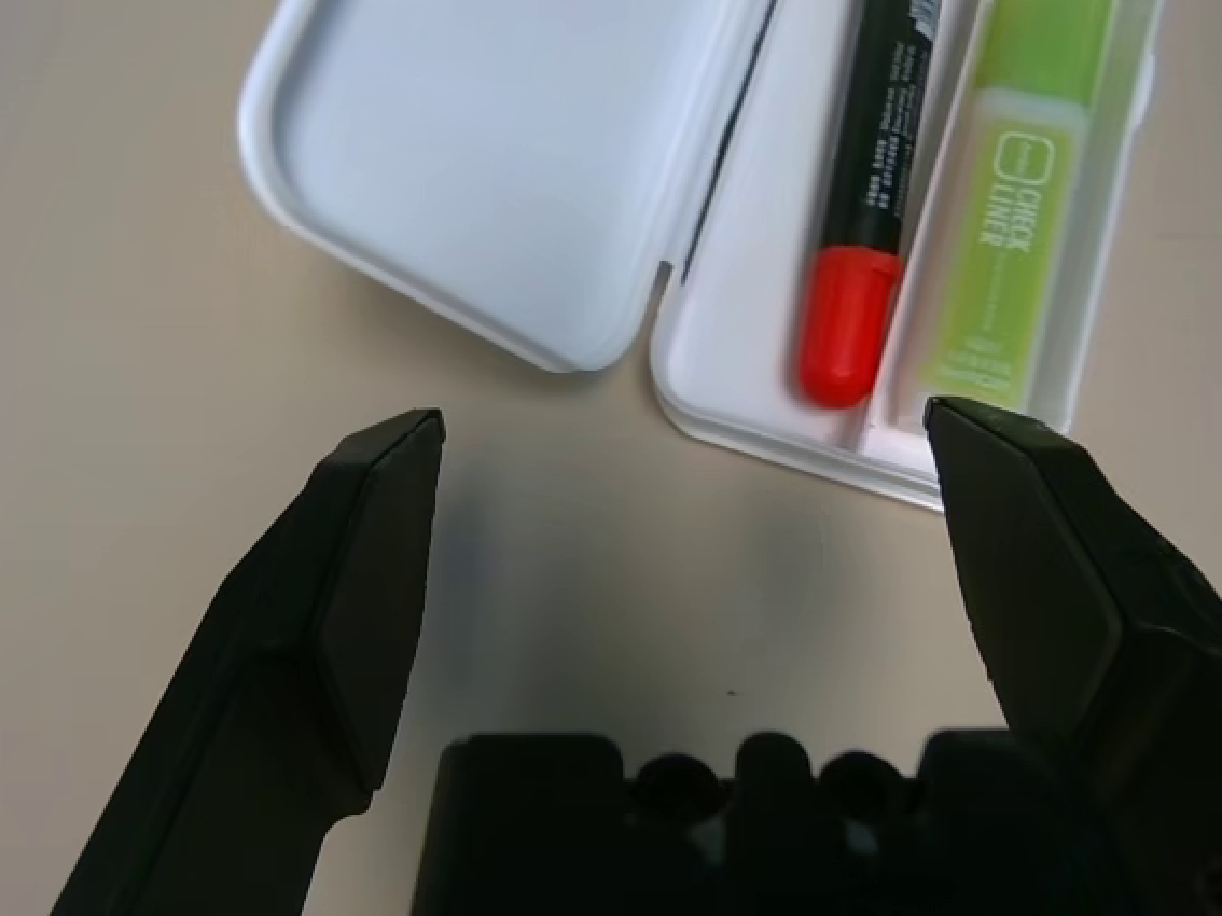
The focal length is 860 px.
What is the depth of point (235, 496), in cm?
19.3
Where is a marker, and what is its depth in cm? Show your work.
Position in the image: (854, 279)
Edge pixels: (840, 144), (912, 157)
Size in pixels = sqrt((912 - 840)^2 + (157 - 144)^2) = 73 px
Actual size: about 1.6 cm
Depth = focal length * actual size / size in pixels = 860 * 1.6 / 73 = 18.8 cm
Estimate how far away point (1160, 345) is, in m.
0.18
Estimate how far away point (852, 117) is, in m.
0.19
